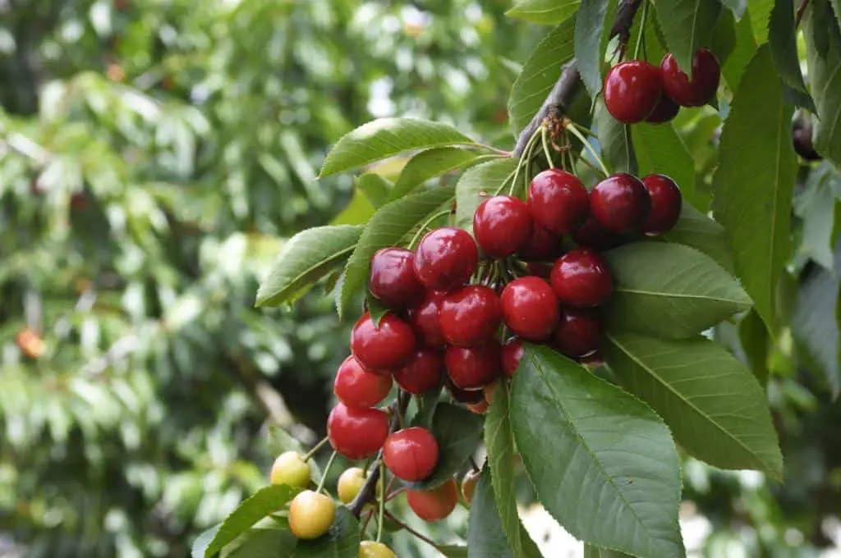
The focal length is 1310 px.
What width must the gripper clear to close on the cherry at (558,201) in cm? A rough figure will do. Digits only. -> 2
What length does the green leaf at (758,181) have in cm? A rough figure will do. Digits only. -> 12
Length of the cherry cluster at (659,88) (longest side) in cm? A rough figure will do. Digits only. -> 4
